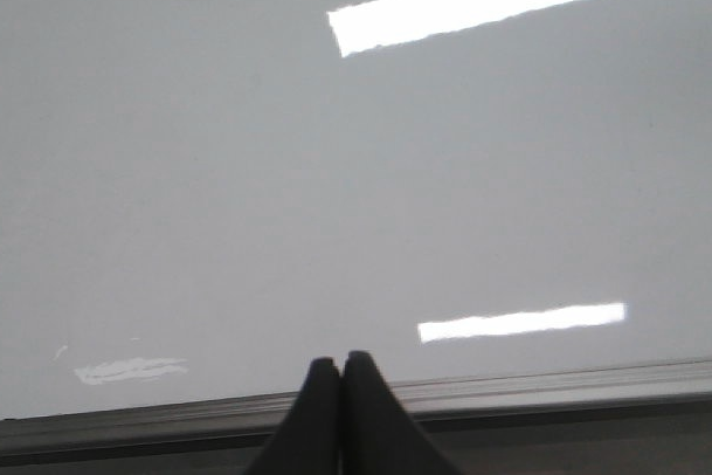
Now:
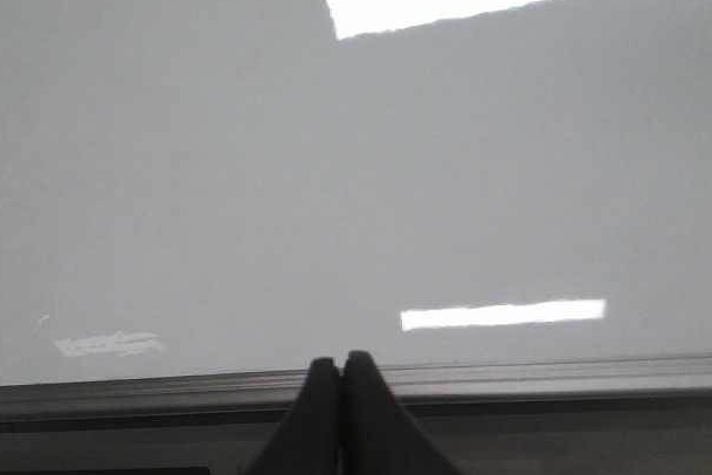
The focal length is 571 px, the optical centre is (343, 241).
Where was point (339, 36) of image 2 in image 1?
[342, 53]
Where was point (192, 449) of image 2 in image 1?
[213, 473]
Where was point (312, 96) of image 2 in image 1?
[316, 117]
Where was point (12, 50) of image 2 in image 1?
[22, 88]
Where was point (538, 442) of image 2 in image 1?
[560, 453]
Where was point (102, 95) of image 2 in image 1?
[111, 127]
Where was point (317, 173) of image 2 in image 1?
[324, 192]
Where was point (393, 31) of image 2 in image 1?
[392, 48]
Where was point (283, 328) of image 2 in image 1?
[297, 348]
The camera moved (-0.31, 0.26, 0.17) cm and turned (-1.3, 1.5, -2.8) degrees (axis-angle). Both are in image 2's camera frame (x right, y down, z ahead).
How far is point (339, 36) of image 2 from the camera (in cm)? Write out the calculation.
In image 1: (342, 53)
Lens distortion: small
With the camera's turn undone = (342, 53) rotated by (1.3, -1.5, 2.8) degrees = (337, 38)
Disparity in x = 337 - 339 = -2 px, too small to triangulate
Depth by eye ≈ 35.9 cm
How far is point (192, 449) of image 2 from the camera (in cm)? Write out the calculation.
In image 1: (213, 473)
Lens distortion: small
With the camera's turn undone = (213, 473) rotated by (1.3, -1.5, 2.8) degrees = (188, 453)
Disparity in x = 188 - 192 = -4 px, too small to triangulate
Depth by eye ≈ 37.2 cm
